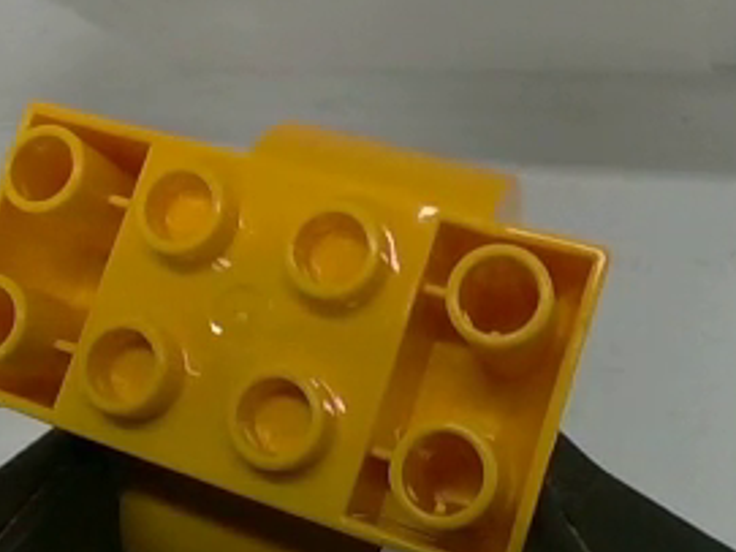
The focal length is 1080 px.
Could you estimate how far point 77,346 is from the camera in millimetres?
104

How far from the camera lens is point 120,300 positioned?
0.11m

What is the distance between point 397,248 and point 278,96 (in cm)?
24.0

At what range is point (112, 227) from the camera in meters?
0.12

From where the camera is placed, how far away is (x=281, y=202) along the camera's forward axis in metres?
0.10

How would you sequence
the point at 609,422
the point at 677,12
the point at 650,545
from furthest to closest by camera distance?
1. the point at 609,422
2. the point at 677,12
3. the point at 650,545

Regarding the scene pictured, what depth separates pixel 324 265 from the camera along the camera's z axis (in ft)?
0.34

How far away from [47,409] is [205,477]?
0.02 m

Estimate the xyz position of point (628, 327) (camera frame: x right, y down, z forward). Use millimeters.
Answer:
(64, 13, 265)

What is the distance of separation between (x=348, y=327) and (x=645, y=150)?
194 millimetres

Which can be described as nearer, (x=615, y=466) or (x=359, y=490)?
(x=359, y=490)

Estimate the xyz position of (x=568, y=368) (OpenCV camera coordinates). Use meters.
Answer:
(0.018, 0.008, 0.098)

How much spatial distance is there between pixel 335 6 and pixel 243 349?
0.19m

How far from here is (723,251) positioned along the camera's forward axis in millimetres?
260

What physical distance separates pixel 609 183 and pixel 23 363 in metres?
0.20

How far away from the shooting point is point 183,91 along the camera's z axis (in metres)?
0.35

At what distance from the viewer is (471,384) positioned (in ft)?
0.34

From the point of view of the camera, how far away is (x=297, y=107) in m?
0.33

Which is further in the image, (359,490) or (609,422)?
(609,422)

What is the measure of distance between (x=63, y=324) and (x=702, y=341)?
0.600 feet

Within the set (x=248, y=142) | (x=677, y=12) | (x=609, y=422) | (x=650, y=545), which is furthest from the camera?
(x=248, y=142)

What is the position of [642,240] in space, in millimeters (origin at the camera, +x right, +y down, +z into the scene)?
(69, -9, 270)

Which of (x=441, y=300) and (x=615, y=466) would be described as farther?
(x=615, y=466)
